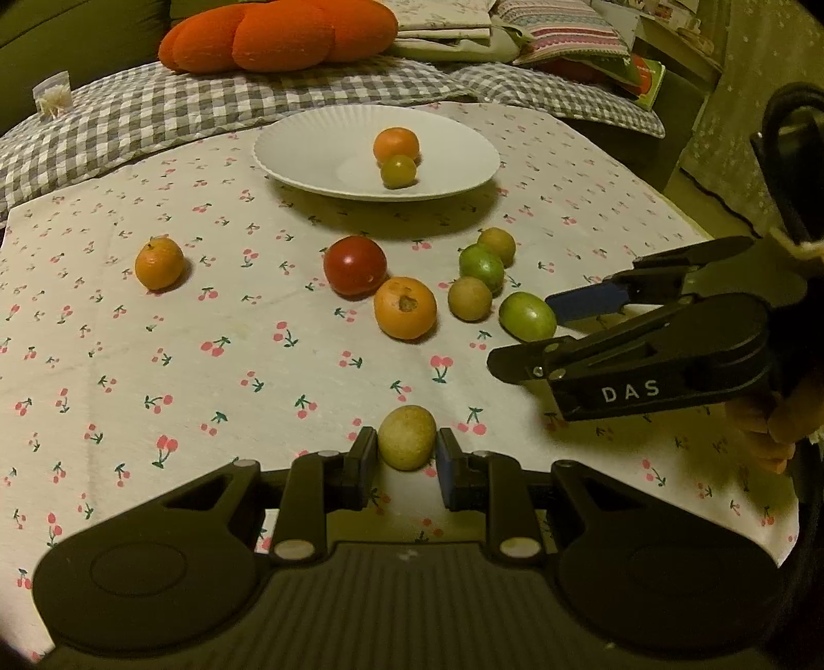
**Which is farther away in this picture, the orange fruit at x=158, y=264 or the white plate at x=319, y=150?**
The white plate, I'd say.

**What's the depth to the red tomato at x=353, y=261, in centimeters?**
The depth is 21.3 cm.

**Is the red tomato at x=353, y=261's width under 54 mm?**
yes

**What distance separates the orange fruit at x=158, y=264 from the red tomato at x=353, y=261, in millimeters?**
~130 mm

